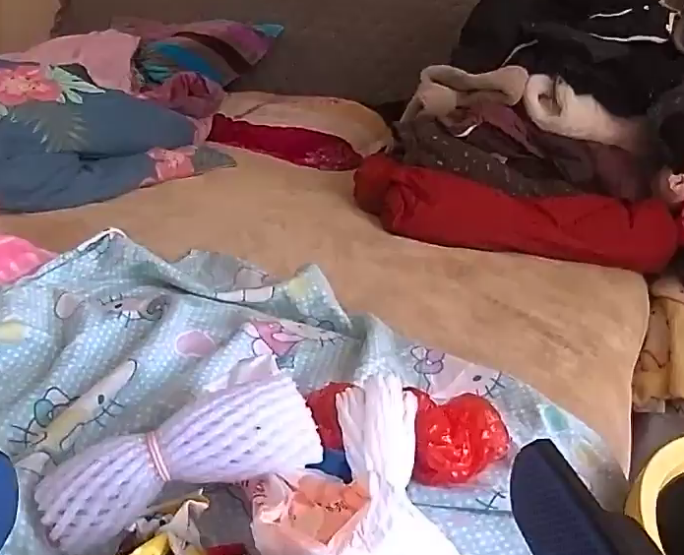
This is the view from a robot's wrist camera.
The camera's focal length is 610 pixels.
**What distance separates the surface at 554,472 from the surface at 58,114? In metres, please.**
About 0.960 m.

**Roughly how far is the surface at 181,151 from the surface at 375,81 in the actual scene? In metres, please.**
About 0.694 m.

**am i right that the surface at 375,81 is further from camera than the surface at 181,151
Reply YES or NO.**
YES.

